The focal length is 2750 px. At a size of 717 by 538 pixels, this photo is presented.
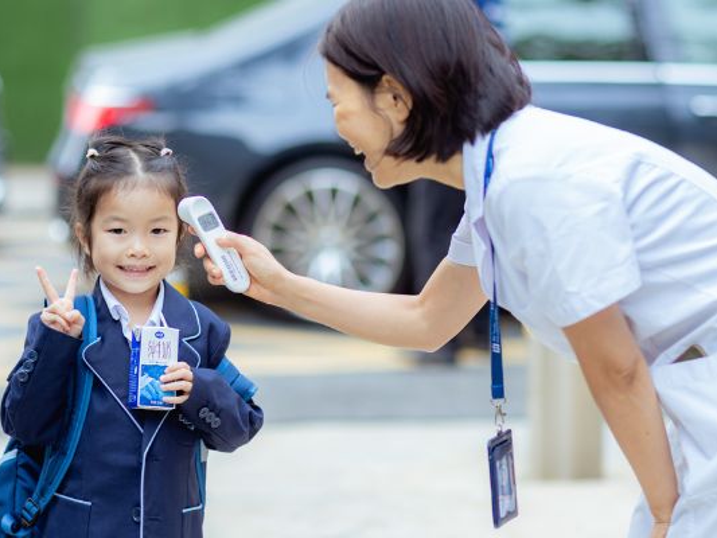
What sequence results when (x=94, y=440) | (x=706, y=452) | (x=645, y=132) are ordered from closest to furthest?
(x=706, y=452) → (x=94, y=440) → (x=645, y=132)

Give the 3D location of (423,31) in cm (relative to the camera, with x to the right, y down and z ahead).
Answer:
(8, -31, 358)

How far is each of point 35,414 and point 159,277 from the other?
13.3 inches

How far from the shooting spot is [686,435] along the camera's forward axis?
3.45 meters

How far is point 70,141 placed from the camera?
1285 centimetres

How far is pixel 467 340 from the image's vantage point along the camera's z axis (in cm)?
1129

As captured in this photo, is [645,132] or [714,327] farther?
[645,132]

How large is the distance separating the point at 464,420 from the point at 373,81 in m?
5.86

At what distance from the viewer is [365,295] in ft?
15.1

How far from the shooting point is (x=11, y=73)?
30.0m

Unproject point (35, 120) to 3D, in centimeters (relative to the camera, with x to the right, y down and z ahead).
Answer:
(-353, -163, 3010)

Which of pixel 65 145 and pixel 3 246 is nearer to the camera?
pixel 65 145

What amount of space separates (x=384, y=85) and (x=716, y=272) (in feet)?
1.74

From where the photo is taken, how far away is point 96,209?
172 inches

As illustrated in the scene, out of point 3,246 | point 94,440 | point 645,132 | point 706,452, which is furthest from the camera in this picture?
point 3,246

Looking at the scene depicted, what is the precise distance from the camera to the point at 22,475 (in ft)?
14.3

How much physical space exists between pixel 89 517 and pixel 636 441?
1114 millimetres

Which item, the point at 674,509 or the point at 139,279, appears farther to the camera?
the point at 139,279

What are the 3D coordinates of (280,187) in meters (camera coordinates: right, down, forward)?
(-0.34, -0.36, 12.13)

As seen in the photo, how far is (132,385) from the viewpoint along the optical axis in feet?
13.7

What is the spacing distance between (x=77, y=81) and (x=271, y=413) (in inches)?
188

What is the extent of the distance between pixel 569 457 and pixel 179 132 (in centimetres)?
433

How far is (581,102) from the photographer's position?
462 inches
